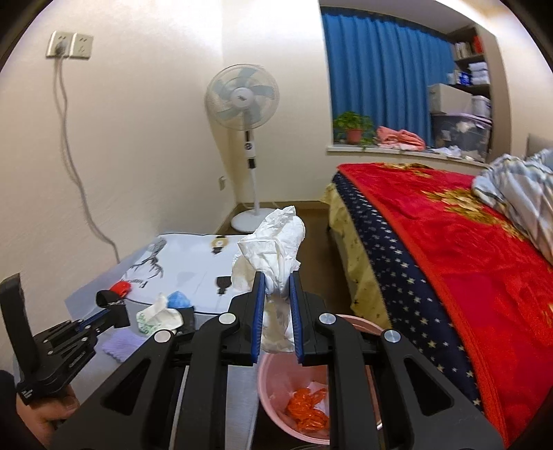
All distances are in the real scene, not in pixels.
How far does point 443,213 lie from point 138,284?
833 millimetres

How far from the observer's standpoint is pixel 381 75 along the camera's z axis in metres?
1.615

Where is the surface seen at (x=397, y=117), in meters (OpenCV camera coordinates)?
(1.294, -1.162, 1.765)

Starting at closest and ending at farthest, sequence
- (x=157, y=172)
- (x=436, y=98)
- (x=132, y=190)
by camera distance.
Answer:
(x=132, y=190) → (x=157, y=172) → (x=436, y=98)

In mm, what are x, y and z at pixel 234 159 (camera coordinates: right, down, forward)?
(-320, -524, 1569)

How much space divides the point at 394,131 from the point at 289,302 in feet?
6.987

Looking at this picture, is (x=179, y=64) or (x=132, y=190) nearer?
(x=132, y=190)

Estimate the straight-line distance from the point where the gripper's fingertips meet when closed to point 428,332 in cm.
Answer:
24.8

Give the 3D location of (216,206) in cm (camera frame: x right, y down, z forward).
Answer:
(-38.3, -13.8, 133.3)

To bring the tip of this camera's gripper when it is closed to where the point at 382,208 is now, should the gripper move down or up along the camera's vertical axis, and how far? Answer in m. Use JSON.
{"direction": "up", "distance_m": 0.085}

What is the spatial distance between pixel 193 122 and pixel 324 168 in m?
1.010

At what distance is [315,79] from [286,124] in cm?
42.0

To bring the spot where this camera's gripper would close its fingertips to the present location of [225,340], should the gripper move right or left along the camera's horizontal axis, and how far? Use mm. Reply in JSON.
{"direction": "left", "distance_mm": 20}

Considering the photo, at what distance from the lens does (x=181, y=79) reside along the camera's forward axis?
30.55 inches

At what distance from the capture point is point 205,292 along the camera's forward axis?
1.514 ft

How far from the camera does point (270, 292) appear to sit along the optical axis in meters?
0.120

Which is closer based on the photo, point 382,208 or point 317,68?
point 382,208

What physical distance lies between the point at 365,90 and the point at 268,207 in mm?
1604

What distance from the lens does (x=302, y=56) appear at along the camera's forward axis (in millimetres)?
1174

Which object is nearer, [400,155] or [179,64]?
[179,64]

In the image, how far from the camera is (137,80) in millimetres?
493

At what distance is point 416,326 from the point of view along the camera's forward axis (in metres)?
0.241

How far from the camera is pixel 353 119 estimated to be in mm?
1538

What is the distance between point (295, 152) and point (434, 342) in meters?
1.502

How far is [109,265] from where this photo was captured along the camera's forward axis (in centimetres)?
47.2

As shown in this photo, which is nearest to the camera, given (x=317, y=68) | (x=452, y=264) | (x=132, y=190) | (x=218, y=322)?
(x=218, y=322)

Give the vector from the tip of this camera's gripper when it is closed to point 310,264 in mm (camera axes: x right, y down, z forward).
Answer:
(187, 164, 1000)
